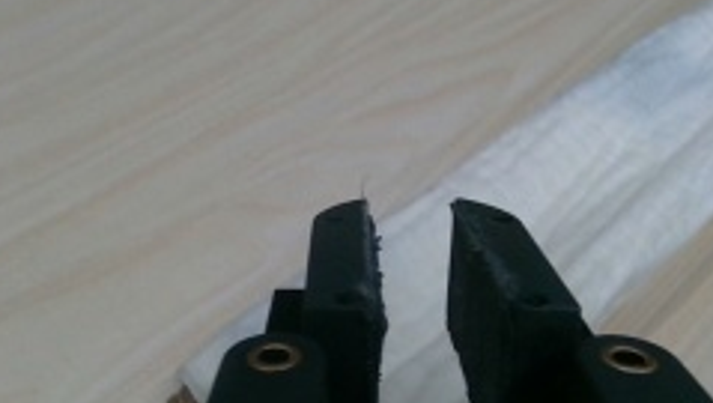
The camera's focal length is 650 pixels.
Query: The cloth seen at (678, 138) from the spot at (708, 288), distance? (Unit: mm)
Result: roughly 60 millimetres
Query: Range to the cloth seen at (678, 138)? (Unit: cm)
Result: roughly 22.7 centimetres
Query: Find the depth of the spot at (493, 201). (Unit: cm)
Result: roughly 21.2 centimetres
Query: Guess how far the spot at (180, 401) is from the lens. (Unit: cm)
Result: roughly 16.9 centimetres
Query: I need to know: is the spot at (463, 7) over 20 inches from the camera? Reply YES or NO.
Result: NO
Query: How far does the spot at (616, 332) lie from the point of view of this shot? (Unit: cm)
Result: roughly 18.3 centimetres
